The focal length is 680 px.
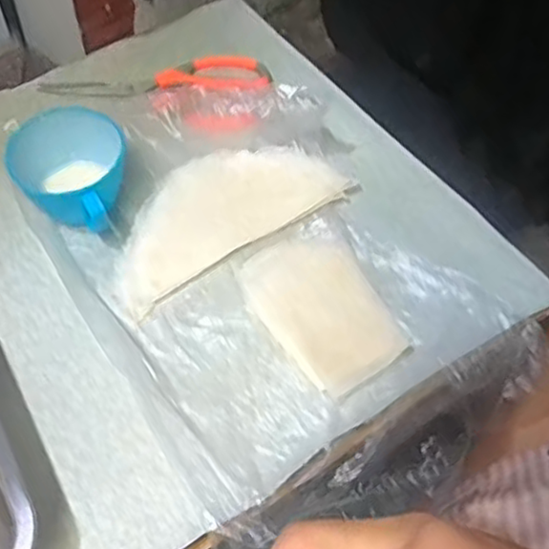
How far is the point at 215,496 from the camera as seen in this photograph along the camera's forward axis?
0.41 meters

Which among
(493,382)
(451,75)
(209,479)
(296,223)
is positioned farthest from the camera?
(451,75)

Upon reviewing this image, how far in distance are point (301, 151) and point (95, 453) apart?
29.1 cm

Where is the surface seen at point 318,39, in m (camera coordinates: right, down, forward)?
(0.098, -0.524, 1.551)

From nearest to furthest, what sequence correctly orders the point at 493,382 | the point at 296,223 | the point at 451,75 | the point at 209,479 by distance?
the point at 209,479 → the point at 493,382 → the point at 296,223 → the point at 451,75

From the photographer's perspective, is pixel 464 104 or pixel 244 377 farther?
pixel 464 104

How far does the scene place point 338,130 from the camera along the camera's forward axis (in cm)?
59.9

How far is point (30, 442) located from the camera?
1.436ft

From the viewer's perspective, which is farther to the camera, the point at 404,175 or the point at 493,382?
the point at 404,175

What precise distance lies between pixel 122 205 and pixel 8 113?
5.90 inches

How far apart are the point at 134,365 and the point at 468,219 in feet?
0.92

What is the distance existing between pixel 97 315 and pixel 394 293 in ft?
0.71

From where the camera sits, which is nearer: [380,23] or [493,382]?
[493,382]

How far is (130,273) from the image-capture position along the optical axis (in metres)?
0.51

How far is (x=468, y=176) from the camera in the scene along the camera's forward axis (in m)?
1.39

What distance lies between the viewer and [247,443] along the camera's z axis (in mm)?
441

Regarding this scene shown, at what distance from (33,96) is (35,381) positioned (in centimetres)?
27.7

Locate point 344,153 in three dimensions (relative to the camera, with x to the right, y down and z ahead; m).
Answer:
(0.059, -0.102, 0.582)

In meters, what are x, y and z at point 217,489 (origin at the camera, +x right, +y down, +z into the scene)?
(-0.035, 0.132, 0.412)

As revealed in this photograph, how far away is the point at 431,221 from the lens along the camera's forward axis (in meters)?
0.55

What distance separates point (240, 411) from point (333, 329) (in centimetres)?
8.8

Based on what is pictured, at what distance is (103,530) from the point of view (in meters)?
0.41

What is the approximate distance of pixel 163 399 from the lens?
44.8 cm
